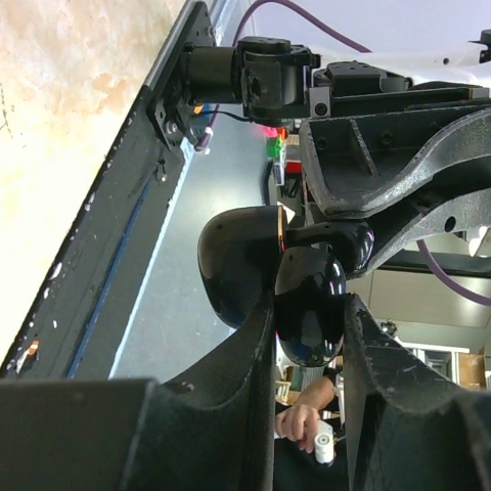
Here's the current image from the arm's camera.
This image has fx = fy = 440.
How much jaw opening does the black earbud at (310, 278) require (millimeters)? 20
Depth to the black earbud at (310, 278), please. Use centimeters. 12.7
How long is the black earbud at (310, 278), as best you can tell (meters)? 0.035
